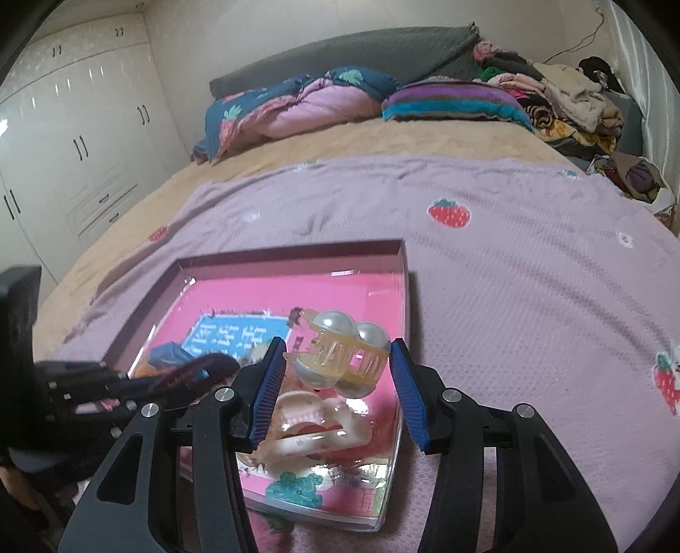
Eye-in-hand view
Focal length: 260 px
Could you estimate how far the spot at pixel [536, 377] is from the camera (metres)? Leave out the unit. 0.136
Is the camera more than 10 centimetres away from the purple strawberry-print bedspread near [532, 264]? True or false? true
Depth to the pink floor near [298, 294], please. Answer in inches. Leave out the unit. 10.3
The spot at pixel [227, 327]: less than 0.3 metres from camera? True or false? true
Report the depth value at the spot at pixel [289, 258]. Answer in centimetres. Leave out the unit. 27.6
